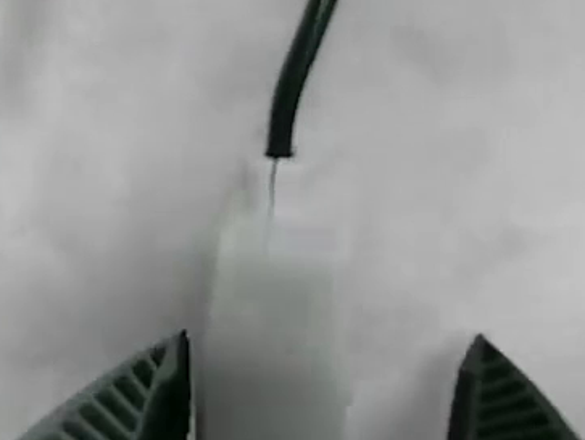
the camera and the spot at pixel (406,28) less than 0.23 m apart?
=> Yes
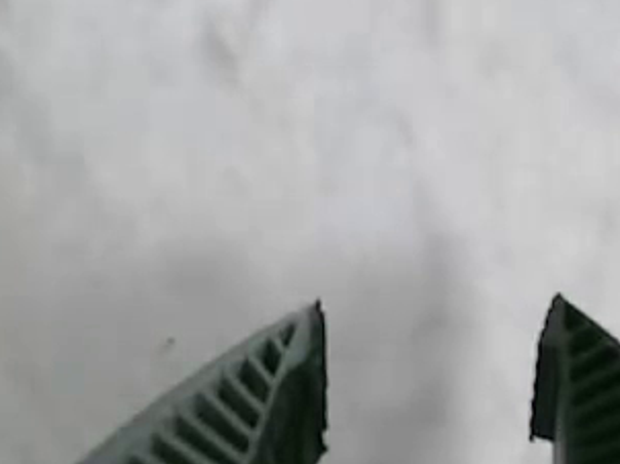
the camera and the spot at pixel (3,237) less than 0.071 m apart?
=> No
